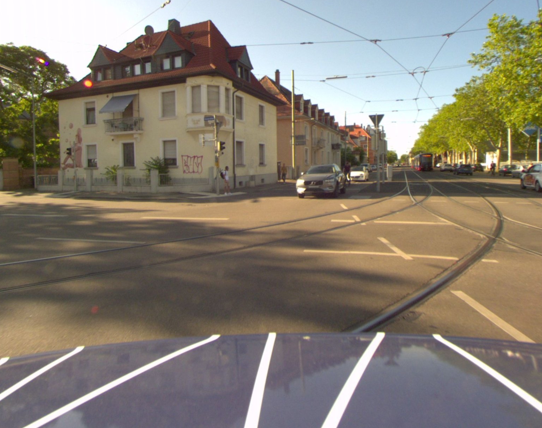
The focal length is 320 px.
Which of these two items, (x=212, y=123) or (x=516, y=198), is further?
(x=212, y=123)

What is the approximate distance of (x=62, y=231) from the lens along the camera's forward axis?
887 cm

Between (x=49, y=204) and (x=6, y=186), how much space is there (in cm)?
1291

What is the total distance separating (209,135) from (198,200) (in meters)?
4.11

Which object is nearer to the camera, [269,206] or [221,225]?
[221,225]

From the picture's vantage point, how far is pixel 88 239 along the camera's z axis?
780cm

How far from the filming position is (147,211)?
13.0 meters

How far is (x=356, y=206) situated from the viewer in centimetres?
1162

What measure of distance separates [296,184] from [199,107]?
10356 millimetres

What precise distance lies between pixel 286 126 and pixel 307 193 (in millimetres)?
23892

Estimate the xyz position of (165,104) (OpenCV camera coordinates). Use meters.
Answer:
(-7.26, -7.48, 21.20)

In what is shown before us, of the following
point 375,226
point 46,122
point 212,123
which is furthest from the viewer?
point 46,122

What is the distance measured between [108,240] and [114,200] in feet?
37.0

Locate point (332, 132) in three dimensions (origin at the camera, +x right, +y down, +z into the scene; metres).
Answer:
(9.99, -13.49, 51.37)

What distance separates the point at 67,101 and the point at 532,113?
3975cm

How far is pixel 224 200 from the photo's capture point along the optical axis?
16.5m

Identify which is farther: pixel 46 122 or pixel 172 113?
pixel 46 122

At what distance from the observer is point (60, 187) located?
2304 cm

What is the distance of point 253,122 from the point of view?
81.2 ft

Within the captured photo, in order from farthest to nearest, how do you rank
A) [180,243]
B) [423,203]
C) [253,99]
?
1. [253,99]
2. [423,203]
3. [180,243]

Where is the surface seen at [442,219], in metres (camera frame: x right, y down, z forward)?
(4.60, 0.13, 8.70)

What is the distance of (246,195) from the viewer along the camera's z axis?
64.2 ft

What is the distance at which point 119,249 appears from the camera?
6.77 metres
